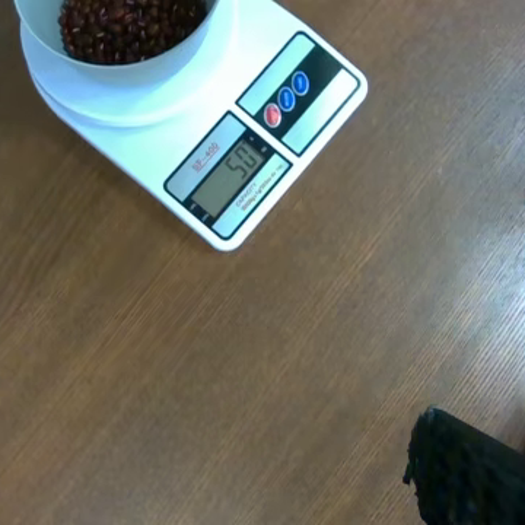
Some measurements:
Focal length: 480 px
**I need to know whether the scale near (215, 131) is less than 600 mm from the hand's fingertips.**
Yes

